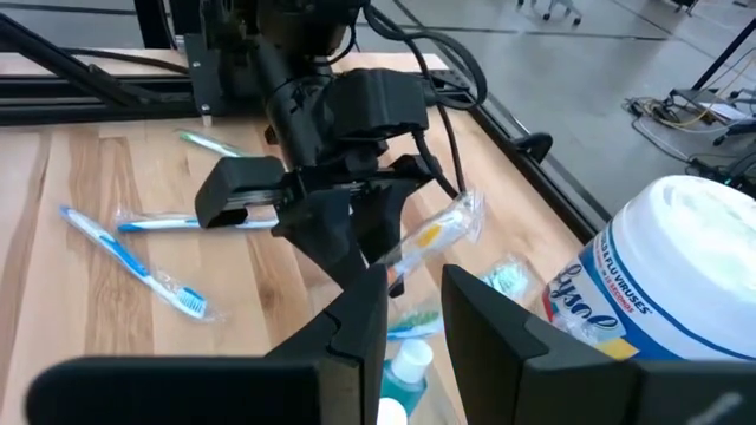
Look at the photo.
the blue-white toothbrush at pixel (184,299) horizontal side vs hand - Left
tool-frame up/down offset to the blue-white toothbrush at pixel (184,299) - 13 cm down
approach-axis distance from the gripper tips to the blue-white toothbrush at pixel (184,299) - 18 cm
